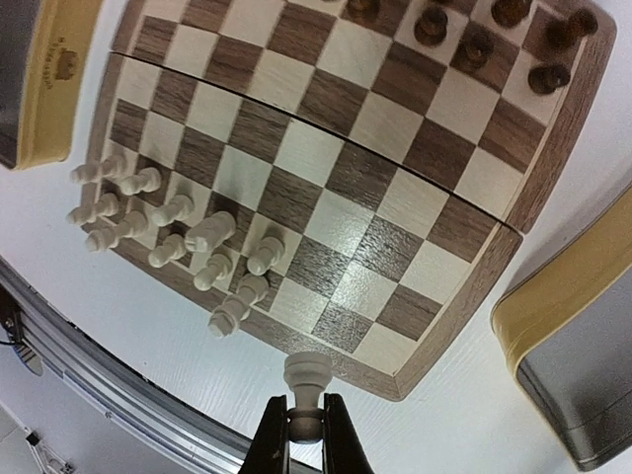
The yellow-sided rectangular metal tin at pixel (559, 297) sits 155 mm from the camera.
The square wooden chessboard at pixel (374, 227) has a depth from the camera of 182 mm.
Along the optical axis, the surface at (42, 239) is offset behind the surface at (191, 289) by 66 mm.
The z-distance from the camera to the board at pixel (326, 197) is 183 mm.
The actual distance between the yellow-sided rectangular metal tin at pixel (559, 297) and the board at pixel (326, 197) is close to 146 mm.
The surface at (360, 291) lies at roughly 196 mm from the camera.
